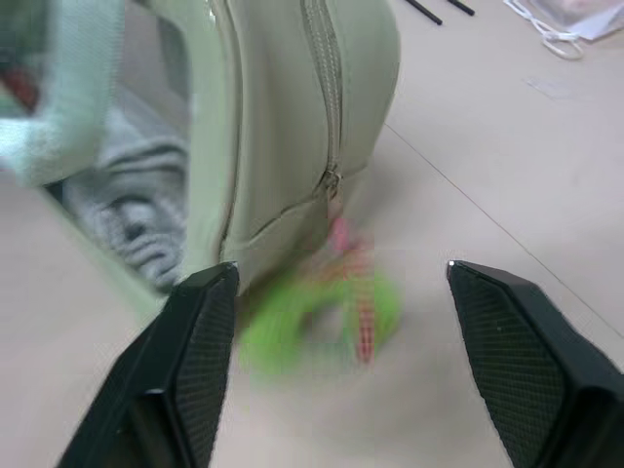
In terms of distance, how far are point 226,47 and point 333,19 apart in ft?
0.154

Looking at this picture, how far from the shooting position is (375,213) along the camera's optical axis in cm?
23.9

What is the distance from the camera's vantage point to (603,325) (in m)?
0.211

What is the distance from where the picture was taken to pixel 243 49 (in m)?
0.100

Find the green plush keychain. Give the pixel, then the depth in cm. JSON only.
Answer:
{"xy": [277, 327], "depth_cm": 18.6}

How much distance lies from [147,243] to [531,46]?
384 mm

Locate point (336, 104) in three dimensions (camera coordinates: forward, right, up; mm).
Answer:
(138, 10, 46)

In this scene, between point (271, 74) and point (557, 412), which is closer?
point (557, 412)

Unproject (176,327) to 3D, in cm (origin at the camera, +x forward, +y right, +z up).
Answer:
(6.8, -2.3, -1.6)

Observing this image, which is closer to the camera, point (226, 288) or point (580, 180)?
point (226, 288)

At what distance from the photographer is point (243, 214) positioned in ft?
0.389

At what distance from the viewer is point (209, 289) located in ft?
0.260

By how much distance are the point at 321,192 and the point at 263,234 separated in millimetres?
34

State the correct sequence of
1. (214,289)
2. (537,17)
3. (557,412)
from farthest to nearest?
(537,17) → (214,289) → (557,412)

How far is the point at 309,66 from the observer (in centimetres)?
12.3

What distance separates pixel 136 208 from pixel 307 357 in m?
0.117

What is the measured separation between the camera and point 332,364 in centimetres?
17.7

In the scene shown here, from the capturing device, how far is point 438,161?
10.66 inches
